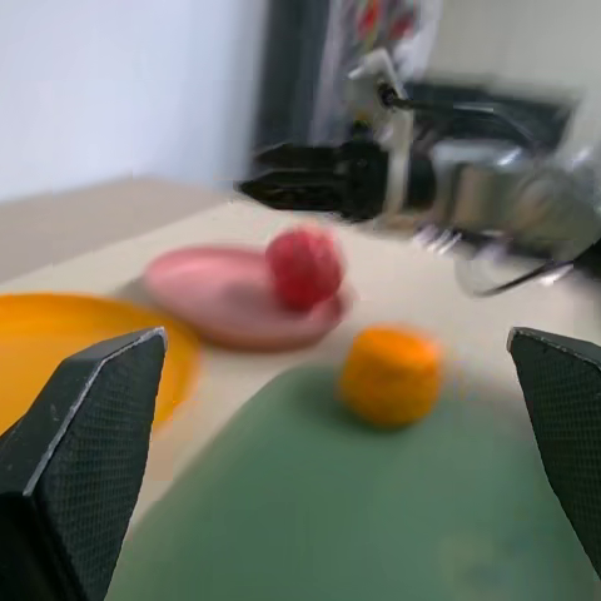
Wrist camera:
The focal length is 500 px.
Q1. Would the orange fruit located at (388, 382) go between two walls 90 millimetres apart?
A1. Yep.

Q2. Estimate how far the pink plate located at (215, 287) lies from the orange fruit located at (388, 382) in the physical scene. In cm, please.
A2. Looks like 23.1 centimetres.

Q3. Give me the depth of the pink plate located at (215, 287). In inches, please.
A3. Its depth is about 19.2 inches.

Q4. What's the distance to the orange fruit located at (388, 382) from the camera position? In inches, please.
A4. It's roughly 12.3 inches from the lens.

